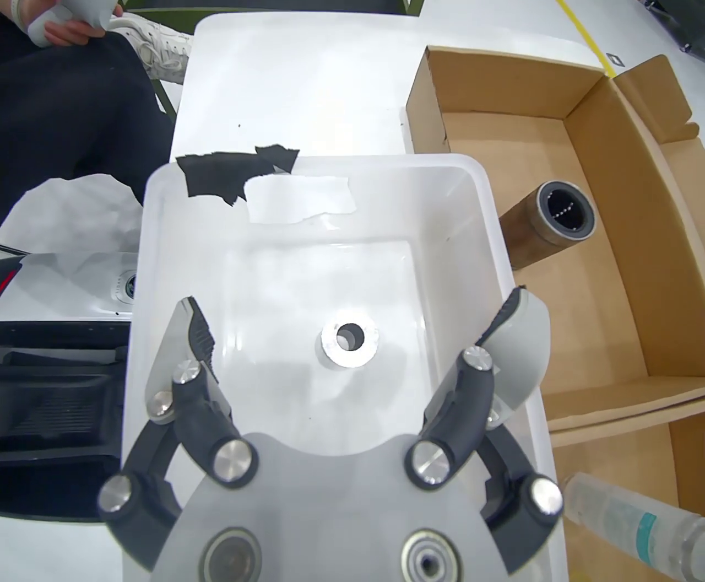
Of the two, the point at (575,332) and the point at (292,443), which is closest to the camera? The closer one is the point at (292,443).
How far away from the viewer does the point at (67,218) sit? It's about 30.9 inches away.
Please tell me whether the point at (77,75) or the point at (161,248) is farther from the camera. The point at (77,75), it's more distant.
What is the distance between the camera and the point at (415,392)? The point at (415,392) sits about 8.3 inches away.
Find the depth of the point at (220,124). Estimated at 10.7 inches.
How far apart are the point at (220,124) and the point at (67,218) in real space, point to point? 35.8 inches
